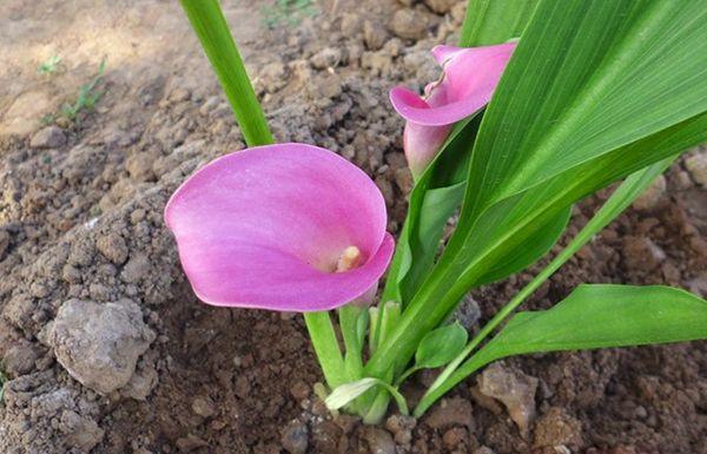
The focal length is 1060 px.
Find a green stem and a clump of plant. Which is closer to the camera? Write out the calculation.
Green stem: at (554, 265), depth ≈ 39.9 cm
Clump of plant: at (81, 100), depth ≈ 55.2 cm
Comparison: 39.9 < 55.2
Closer: green stem
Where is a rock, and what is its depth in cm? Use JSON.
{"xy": [100, 342], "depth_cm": 40.5}
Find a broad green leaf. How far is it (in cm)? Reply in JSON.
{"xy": [603, 322], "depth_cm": 36.0}
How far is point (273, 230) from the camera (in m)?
0.318
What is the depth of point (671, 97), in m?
0.282
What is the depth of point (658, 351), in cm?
45.4
